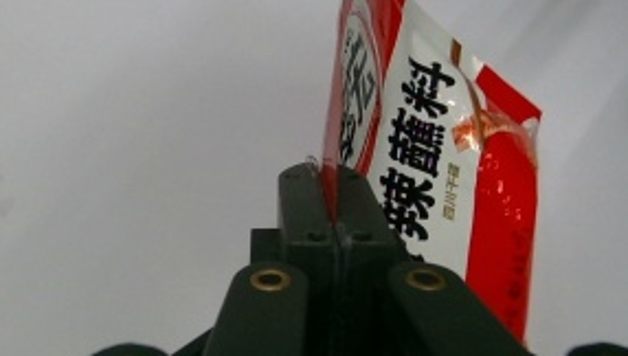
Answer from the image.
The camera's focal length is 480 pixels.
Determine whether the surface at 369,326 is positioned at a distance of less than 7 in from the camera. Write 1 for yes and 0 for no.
1
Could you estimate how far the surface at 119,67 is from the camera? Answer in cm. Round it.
About 30 cm.
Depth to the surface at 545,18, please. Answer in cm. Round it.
About 32 cm.
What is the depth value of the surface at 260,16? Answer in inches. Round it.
About 12 in.
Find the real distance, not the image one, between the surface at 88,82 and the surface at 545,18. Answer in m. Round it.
About 0.29 m.
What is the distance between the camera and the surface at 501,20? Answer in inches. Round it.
About 12 in.
